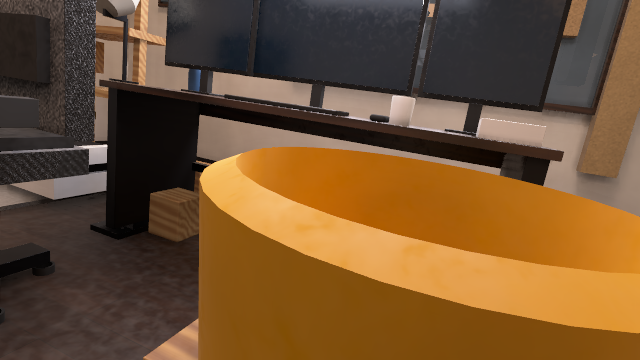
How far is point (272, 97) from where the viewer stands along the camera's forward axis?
3.215m

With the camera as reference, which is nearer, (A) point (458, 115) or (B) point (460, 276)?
(B) point (460, 276)

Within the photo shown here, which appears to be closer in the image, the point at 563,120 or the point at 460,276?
the point at 460,276

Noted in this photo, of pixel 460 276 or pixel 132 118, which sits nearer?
pixel 460 276

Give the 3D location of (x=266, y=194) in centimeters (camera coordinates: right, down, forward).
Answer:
(-4.9, 1.3, 32.3)

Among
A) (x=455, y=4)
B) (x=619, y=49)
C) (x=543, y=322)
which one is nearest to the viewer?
(x=543, y=322)

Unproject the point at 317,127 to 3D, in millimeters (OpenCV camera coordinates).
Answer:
(-13, -280, 1865)

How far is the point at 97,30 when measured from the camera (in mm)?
2431

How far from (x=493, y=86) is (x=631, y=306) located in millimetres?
1256

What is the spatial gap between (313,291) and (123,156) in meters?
1.766

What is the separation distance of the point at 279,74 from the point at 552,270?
1.570 m

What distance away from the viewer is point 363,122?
116.8 centimetres

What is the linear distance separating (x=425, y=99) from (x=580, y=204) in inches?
89.45

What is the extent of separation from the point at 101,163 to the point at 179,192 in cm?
60.5

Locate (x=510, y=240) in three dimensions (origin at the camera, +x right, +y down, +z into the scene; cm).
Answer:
(37.3, 11.8, 68.4)

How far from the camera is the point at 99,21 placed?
344.6 cm

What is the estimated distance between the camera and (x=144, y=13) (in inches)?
95.19

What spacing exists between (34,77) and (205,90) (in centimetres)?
78.1

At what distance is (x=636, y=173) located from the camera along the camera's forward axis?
7.495 ft

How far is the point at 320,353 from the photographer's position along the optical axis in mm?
257

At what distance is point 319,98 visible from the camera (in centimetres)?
160.6

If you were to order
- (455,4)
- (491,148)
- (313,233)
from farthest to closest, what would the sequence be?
(455,4), (491,148), (313,233)

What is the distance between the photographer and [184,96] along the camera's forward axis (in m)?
1.436
